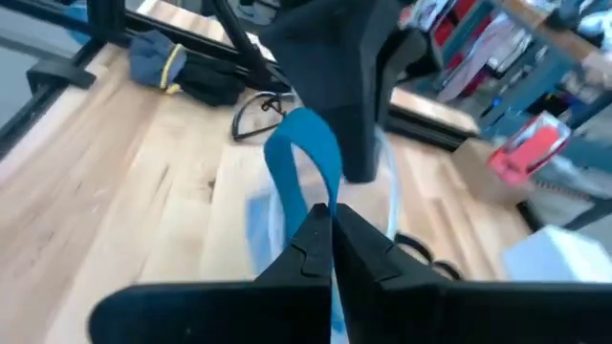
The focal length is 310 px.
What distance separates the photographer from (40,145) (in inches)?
11.71

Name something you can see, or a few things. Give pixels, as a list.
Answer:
- floppy blue rubber band (321,145)

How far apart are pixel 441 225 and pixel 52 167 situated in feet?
1.55

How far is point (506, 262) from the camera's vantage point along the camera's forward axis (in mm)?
451

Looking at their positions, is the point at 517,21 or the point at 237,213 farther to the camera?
the point at 517,21

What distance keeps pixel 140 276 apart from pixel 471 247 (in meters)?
0.43

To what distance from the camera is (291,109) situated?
0.48m

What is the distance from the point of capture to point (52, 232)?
253 millimetres

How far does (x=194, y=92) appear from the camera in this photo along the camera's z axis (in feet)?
1.37

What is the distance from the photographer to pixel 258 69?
0.47 metres

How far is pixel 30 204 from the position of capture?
26.0cm

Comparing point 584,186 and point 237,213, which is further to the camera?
point 584,186

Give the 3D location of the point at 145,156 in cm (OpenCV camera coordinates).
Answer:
(-17.4, -1.6, 33.6)

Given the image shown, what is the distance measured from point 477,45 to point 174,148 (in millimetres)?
2846

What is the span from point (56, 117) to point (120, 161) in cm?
8.5

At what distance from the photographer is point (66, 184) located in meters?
0.28

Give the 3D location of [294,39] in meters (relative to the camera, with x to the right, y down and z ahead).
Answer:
(-0.005, -0.059, 0.139)

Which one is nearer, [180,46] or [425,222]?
[180,46]
